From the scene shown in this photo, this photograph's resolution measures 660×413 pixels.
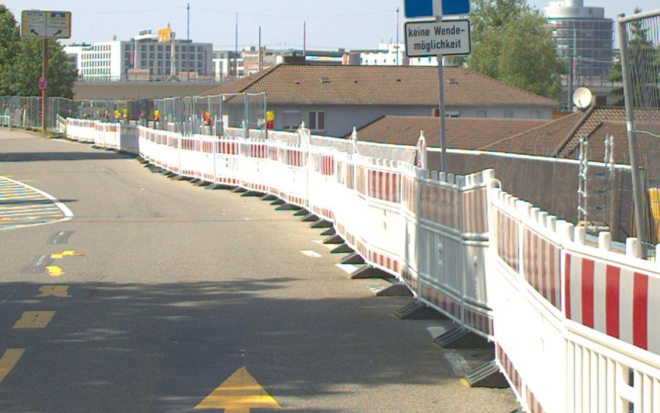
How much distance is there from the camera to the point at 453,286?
56.9ft

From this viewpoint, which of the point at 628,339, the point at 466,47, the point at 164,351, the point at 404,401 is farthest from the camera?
the point at 466,47

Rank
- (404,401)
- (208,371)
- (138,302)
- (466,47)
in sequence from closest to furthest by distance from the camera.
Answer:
(404,401), (208,371), (138,302), (466,47)

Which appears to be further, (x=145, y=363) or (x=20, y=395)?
(x=145, y=363)

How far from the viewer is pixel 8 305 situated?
63.9 ft

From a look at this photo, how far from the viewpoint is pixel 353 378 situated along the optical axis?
46.4 feet

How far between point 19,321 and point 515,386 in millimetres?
5845

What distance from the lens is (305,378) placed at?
557 inches

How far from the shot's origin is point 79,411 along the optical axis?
12.8 metres

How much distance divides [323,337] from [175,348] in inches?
49.5

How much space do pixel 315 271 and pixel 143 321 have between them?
538 cm

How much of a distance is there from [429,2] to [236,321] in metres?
4.54

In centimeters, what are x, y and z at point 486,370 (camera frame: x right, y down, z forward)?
(95, 98, 1450)

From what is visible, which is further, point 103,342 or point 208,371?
point 103,342

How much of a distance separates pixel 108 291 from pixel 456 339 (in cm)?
549

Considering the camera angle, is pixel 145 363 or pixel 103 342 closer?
pixel 145 363

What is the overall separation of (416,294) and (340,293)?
1173 millimetres

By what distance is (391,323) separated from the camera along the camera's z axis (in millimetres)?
17579

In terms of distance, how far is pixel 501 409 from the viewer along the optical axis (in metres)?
12.7

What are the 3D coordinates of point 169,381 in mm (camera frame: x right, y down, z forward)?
(-946, 1021, 14051)

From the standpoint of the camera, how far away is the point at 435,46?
21.2 metres

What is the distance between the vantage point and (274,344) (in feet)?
53.0

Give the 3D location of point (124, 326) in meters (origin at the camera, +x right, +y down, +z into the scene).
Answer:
(-1.51, 0.87, 17.55)
